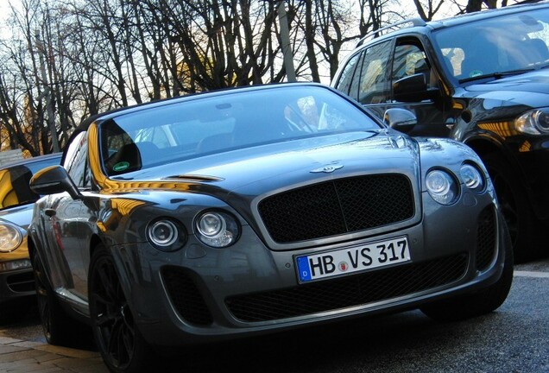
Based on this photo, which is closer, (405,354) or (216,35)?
(405,354)

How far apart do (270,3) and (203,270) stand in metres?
20.5

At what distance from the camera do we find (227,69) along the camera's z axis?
2905 cm

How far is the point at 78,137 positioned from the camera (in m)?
7.14

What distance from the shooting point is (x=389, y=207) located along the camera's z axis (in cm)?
465

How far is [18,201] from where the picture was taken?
11.0 m

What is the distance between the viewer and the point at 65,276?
647 cm

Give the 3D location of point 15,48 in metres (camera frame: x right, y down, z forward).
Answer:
(-13.00, -6.92, 53.38)

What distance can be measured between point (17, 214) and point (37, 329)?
1.43 metres

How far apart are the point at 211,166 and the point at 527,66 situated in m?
3.78

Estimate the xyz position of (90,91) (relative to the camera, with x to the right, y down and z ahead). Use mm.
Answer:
(-7903, -4053, 45531)

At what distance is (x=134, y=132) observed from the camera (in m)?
6.08

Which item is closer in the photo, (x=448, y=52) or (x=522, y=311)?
(x=522, y=311)

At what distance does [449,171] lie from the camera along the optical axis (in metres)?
4.89

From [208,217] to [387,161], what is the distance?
2.87 feet

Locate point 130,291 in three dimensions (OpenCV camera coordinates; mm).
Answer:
(-626, 457, 4625)

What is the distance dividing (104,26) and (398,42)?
25086 mm

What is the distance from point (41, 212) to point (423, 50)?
3342 millimetres

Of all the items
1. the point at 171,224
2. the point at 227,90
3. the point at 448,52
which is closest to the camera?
the point at 171,224

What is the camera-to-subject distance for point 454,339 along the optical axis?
4.89 meters

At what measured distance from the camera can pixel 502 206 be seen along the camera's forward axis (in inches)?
291

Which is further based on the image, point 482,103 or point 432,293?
point 482,103

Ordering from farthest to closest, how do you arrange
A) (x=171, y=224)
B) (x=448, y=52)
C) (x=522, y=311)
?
1. (x=448, y=52)
2. (x=522, y=311)
3. (x=171, y=224)
